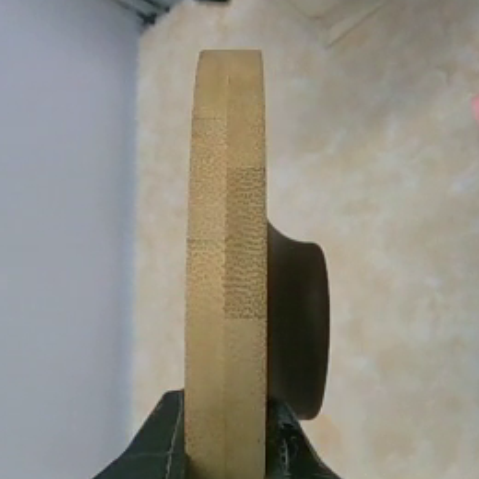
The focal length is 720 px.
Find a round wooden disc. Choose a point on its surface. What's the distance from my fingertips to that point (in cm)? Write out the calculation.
Where the fingertips would meet: at (227, 420), depth ≈ 14.9 cm
Round wooden disc: at (227, 142), depth ≈ 11.1 cm
Ahead = object depth - fingertip depth = 11.1 - 14.9 = -3.8 cm
Right of the fingertips ≈ 0.0 cm
Down from the fingertips ≈ -4.8 cm
Total distance = √(ahead² + right² + down²) = √((-3.8)² + 0.0² + (-4.8)²) = 6.1 cm
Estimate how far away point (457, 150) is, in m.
0.52
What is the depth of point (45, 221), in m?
0.76
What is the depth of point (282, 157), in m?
0.66
